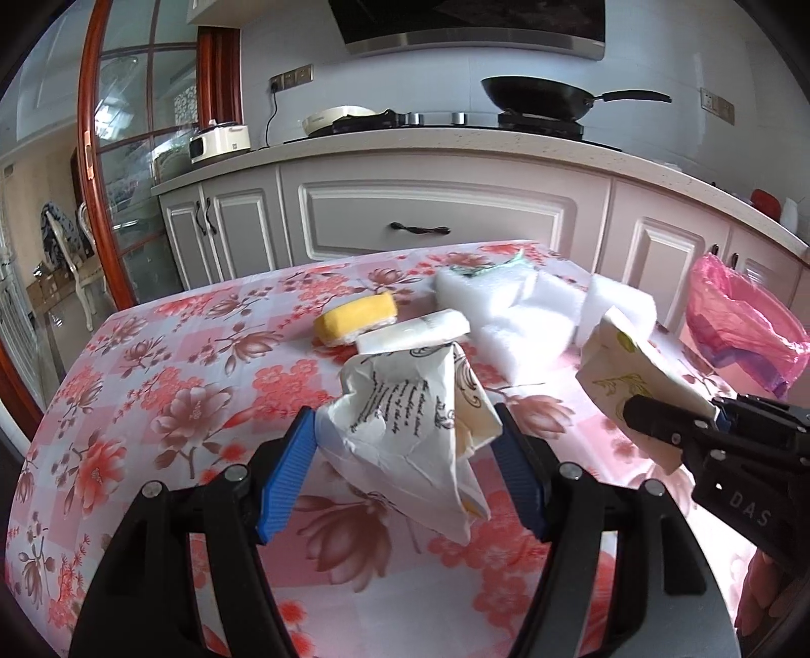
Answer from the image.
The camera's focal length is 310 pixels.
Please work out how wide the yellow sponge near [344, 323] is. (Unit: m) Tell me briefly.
Close to 0.027 metres.
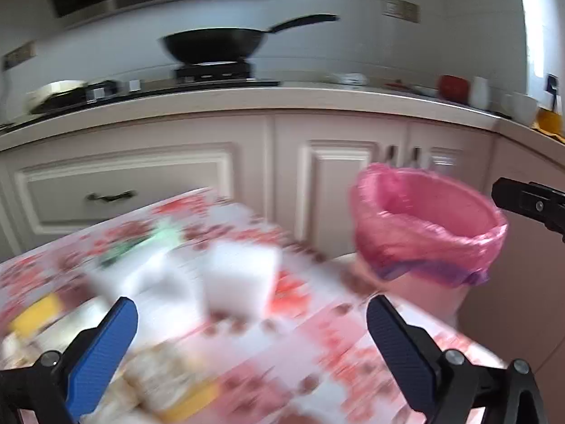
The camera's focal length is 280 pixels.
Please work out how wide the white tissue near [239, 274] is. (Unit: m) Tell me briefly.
Close to 0.069 metres.
